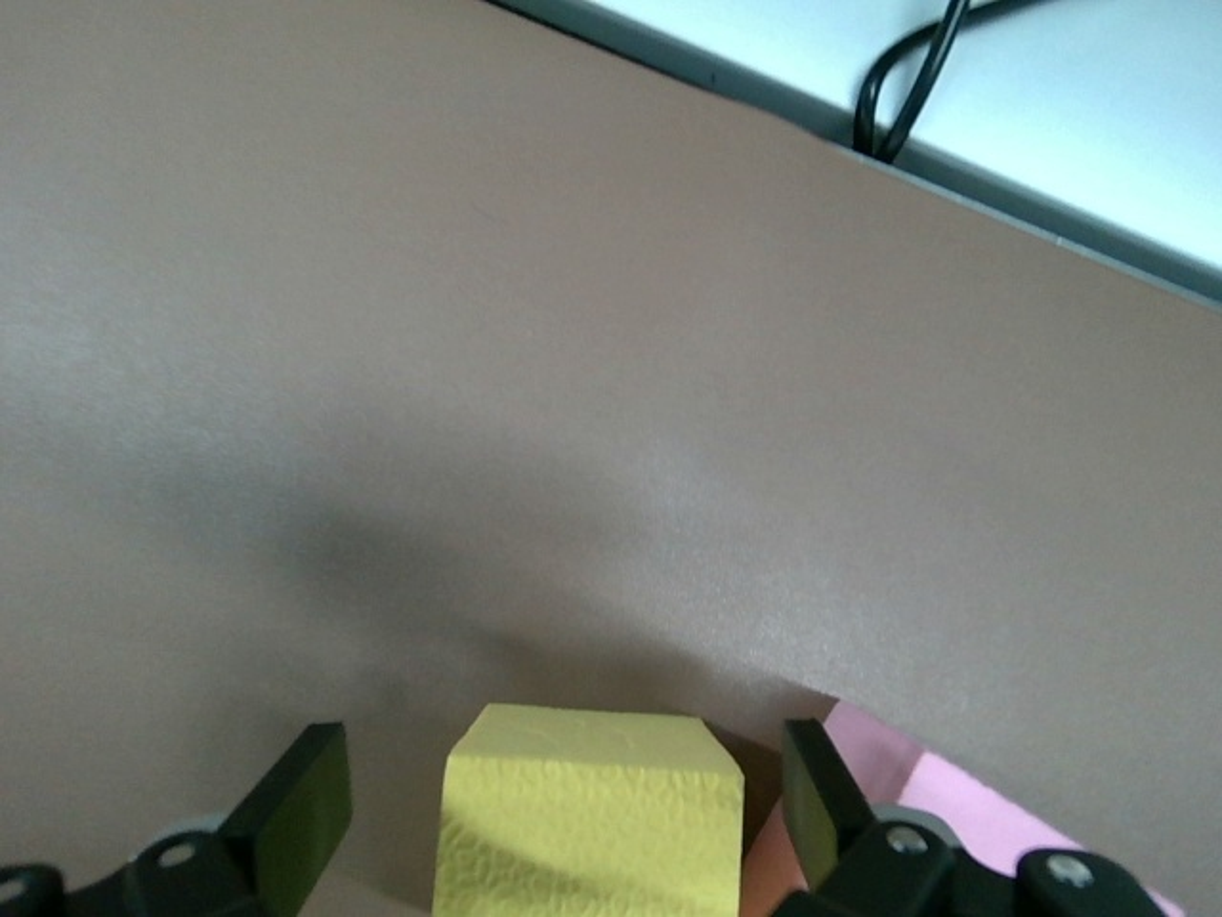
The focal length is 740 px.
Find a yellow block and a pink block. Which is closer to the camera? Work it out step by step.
Yellow block: pixel (589, 812), depth ≈ 14.2 cm
Pink block: pixel (917, 784), depth ≈ 17.2 cm
Comparison: 14.2 < 17.2
Answer: yellow block
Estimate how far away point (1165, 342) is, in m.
0.223
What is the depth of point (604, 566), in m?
0.212
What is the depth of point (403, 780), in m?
0.202
